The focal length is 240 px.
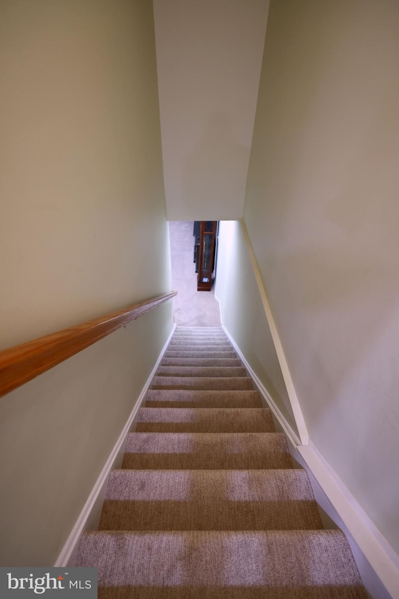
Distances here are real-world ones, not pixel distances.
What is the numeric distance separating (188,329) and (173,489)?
4.12m

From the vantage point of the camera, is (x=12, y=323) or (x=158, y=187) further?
(x=158, y=187)

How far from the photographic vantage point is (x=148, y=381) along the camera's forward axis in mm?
1977

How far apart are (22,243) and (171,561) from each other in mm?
1076

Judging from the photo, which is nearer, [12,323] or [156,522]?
[12,323]

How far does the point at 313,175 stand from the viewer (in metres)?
1.12

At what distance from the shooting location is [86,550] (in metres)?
0.84

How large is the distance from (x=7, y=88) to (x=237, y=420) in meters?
1.77

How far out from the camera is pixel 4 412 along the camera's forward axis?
1.74 feet

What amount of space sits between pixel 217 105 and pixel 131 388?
110 inches

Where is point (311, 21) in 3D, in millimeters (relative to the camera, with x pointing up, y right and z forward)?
(1319, 531, 1148)

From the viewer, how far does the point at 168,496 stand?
41.1 inches

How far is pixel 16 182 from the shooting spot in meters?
0.55

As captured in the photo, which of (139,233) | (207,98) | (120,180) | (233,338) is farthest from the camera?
(233,338)

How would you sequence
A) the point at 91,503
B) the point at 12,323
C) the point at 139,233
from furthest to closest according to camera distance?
the point at 139,233
the point at 91,503
the point at 12,323

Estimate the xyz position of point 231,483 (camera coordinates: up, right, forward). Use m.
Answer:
(-0.82, 0.14, 1.08)

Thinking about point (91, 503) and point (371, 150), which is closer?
point (371, 150)

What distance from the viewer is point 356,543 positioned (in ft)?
2.59

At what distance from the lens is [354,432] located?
835mm

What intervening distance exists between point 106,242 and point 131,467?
1.16 metres

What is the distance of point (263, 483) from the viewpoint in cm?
109

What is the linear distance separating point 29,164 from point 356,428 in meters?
1.24

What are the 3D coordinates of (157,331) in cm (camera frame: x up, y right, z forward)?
(-35, -46, 264)
